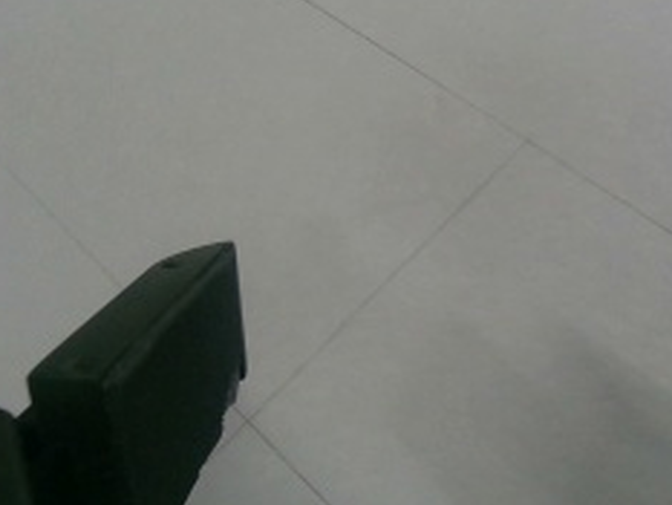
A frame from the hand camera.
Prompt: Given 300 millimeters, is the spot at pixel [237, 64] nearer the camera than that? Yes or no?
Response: yes

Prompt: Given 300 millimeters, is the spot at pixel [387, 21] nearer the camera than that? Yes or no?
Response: yes

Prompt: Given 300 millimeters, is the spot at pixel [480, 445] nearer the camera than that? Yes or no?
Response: yes

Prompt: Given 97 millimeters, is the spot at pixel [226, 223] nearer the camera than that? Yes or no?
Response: no

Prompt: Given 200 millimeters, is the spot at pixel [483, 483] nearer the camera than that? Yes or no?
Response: yes

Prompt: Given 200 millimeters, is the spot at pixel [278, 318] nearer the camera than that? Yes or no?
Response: yes

